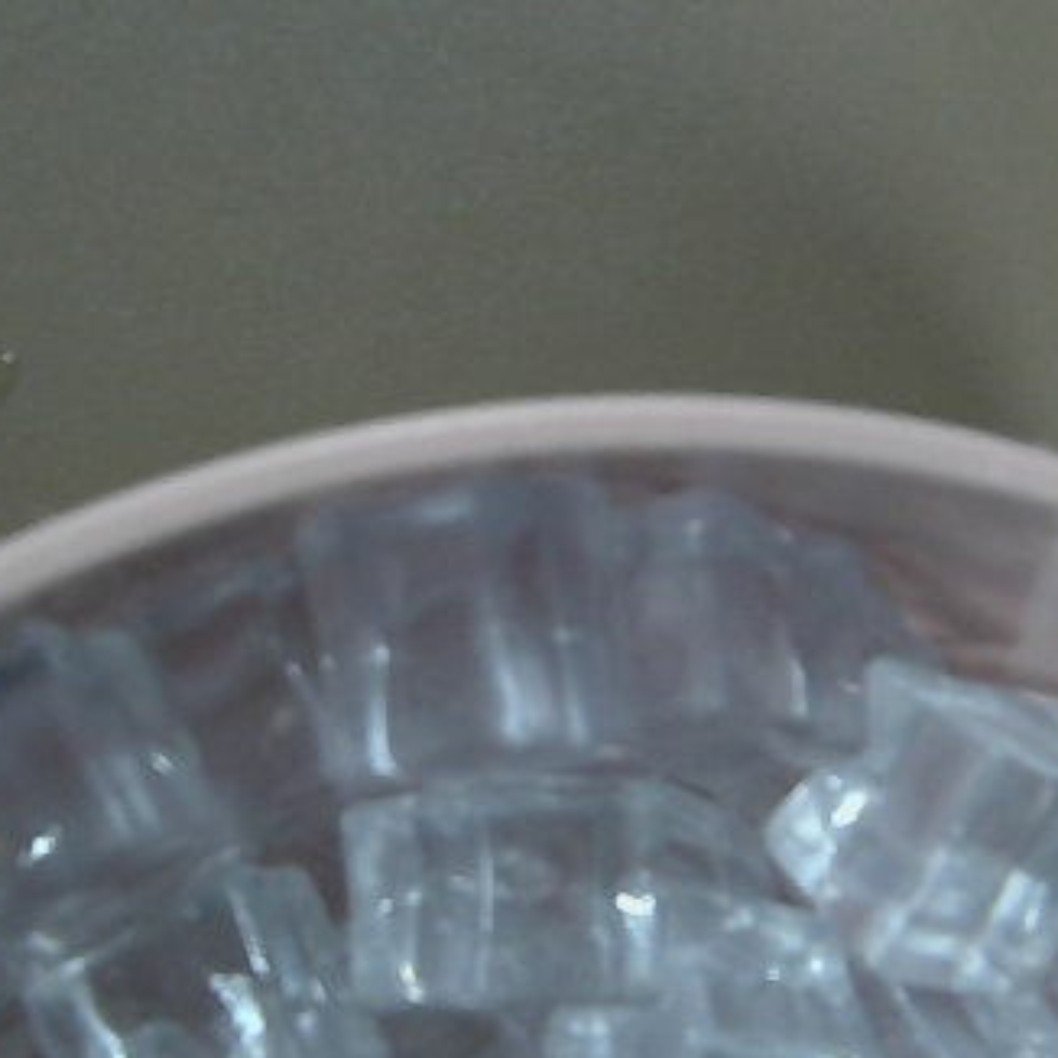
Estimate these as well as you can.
Prompt: Looking at this picture, how long is the ice at pixel 507,887 in centimetres? Reply in plain English.
Response: The longest visible dimension of the ice at pixel 507,887 is 3.9 cm.

Prompt: Tell me how far into the scene the ice at pixel 507,887 sits, measured from the camera. (in centimetres) Reply in plain English.
Response: From the lens, the ice at pixel 507,887 is about 14.0 cm away.

